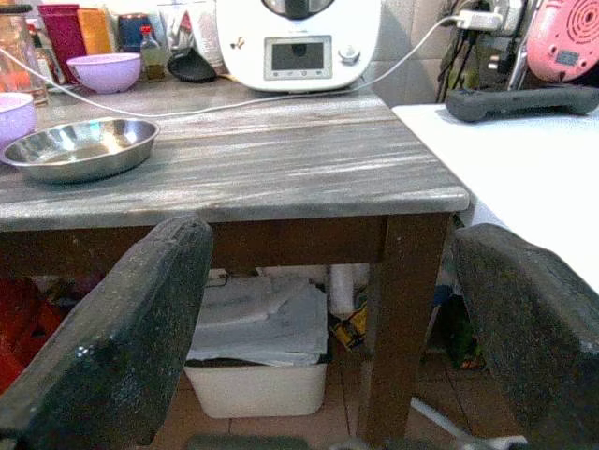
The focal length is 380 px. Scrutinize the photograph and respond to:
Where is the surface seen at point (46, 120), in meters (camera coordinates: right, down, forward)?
(-0.407, -0.157, 0.609)

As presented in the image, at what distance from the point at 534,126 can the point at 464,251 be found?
508mm

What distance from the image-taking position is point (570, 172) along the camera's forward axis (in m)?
0.369

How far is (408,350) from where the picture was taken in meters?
0.455

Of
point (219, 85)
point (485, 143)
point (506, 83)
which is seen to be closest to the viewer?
point (485, 143)

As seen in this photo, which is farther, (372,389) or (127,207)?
(372,389)

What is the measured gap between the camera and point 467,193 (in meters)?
0.331

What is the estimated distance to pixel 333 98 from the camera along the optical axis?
0.663 m

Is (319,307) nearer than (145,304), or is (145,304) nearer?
(145,304)

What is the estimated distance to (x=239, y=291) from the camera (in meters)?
0.899

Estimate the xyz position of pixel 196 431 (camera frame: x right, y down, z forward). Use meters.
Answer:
(-0.244, 0.499, 0.890)

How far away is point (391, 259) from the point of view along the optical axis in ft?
1.254

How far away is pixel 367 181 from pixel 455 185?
3.11 inches

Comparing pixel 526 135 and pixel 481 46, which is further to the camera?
pixel 481 46

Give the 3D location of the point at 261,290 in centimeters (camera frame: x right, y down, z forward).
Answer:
(-9.0, 16.7, 89.6)

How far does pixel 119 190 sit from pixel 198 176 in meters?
0.076

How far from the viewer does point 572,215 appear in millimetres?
300

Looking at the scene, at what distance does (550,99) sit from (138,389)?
618 mm

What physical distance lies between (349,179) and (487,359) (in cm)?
28.9

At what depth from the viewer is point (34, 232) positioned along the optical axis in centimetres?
35.3

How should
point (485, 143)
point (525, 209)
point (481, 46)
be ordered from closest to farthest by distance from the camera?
1. point (525, 209)
2. point (485, 143)
3. point (481, 46)

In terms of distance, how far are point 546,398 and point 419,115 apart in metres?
0.560

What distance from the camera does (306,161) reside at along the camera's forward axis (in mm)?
411
